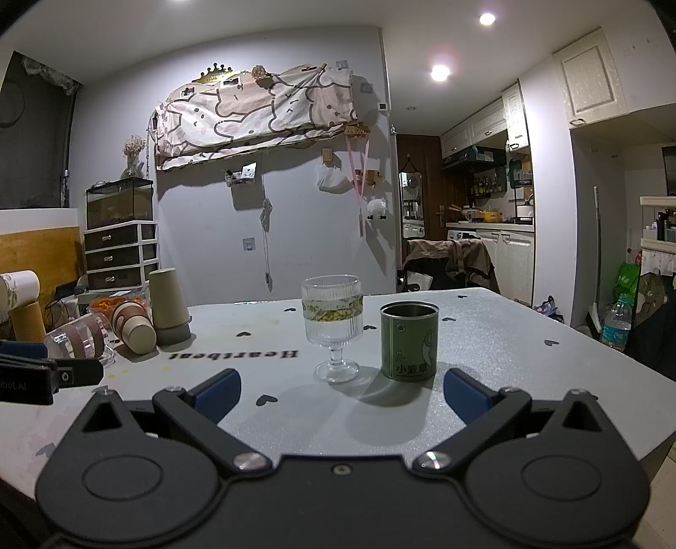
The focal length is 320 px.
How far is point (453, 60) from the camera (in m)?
1.450
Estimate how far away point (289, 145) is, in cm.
121.8
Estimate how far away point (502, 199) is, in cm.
276.7
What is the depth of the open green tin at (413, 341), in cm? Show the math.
Physical size: about 6.6 cm
Edges: (381, 341), (437, 341)
Size in the image = 437 - 381 = 56 px
Distance from the camera = focal length * physical size / size in the image = 320 * 6.6 / 56 = 37.7 cm
